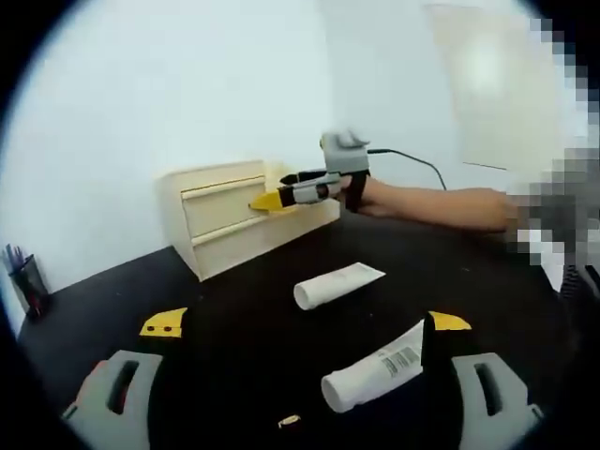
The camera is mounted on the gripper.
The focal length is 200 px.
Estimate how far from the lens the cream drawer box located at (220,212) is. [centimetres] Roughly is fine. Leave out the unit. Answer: 25
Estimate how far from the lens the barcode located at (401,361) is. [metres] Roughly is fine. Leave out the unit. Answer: 0.10
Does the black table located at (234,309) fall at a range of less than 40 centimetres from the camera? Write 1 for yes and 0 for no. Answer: 1
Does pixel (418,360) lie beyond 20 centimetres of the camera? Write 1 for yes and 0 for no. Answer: 0
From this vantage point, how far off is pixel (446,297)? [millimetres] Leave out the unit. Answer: 166
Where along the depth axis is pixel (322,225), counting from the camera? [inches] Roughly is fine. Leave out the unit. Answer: 17
